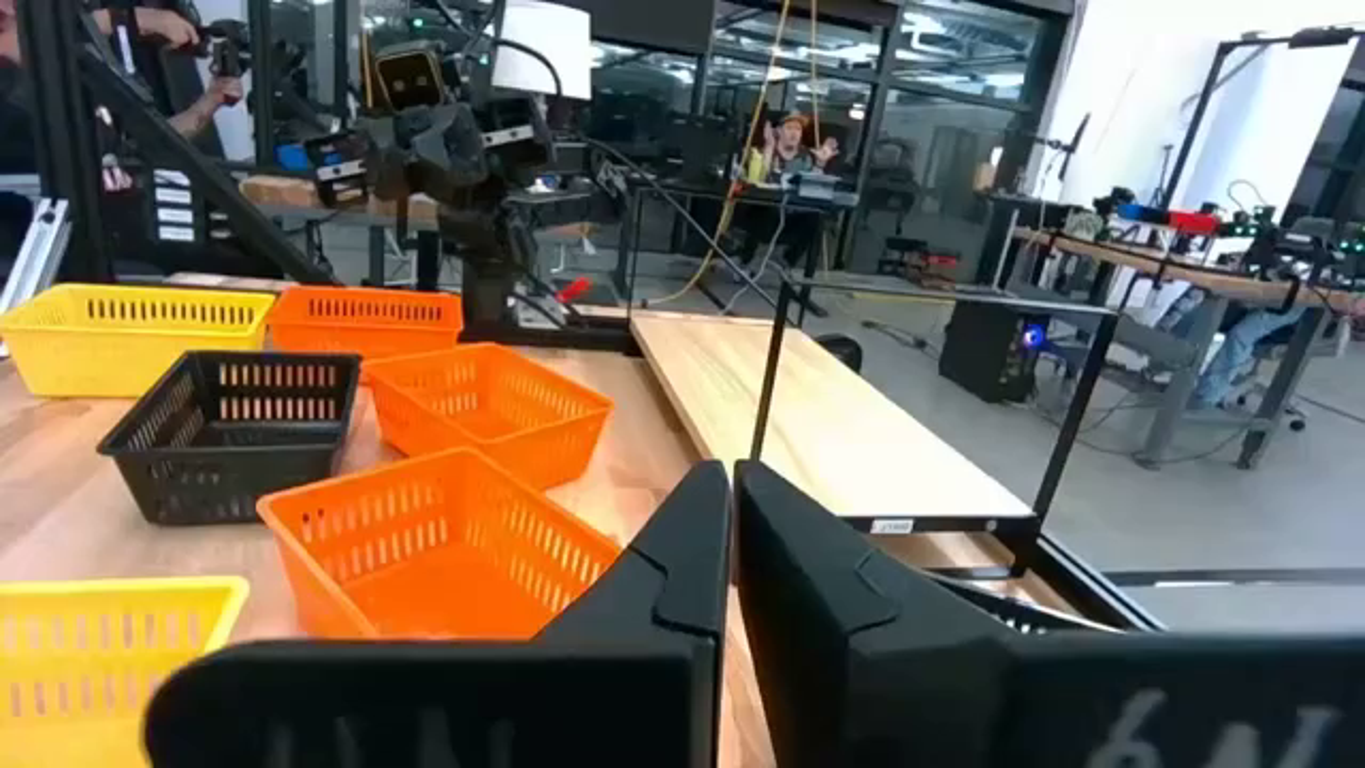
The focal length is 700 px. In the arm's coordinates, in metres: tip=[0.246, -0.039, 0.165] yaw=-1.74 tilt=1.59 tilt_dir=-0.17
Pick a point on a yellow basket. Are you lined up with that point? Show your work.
Yellow basket: at (97, 636)
Going straight down, the gripper lands: below the picture
Offset right in the picture ≈ -0.202 m
Offset up in the picture ≈ 0.115 m
Picture right, in the arm's axes = (cos(yaw), sin(yaw)) = (cos(-1.74), sin(-1.74)) = (-0.168, -0.986)
Picture up, in the arm's axes = (-sin(yaw), cos(yaw)) = (0.986, -0.168)
Move = offset right · picture right + offset up · picture up = -0.202 · (-0.168, -0.986) + 0.115 · (0.986, -0.168) = (0.147, 0.180) m
Goal = tip + move = (0.246, -0.039) + (0.147, 0.180) = (0.393, 0.141) m
Length of the move = √(0.147² + 0.180²) = 0.232 m
Lined up (within 0.02 m)? 0.232 ≥ 0.02, so no
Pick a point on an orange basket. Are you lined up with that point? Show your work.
Orange basket: at (429, 551)
Going straight down, the gripper lands: below the picture
Offset right in the picture ≈ -0.117 m
Offset up in the picture ≈ 0.239 m
Picture right, in the arm's axes = (cos(yaw), sin(yaw)) = (cos(-1.74), sin(-1.74)) = (-0.168, -0.986)
Picture up, in the arm's axes = (-sin(yaw), cos(yaw)) = (0.986, -0.168)
Move = offset right · picture right + offset up · picture up = -0.117 · (-0.168, -0.986) + 0.239 · (0.986, -0.168) = (0.255, 0.075) m
Goal = tip + move = (0.246, -0.039) + (0.255, 0.075) = (0.501, 0.036) m
Length of the move = √(0.255² + 0.075²) = 0.266 m
Lined up (within 0.02 m)? 0.266 ≥ 0.02, so no
